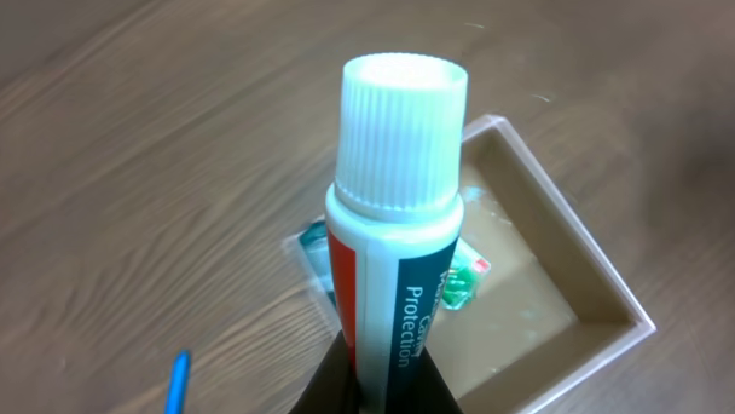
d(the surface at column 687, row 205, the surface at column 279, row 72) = 442 mm
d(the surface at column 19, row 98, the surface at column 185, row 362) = 344 mm
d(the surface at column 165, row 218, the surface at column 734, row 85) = 611 mm
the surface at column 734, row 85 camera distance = 406 mm
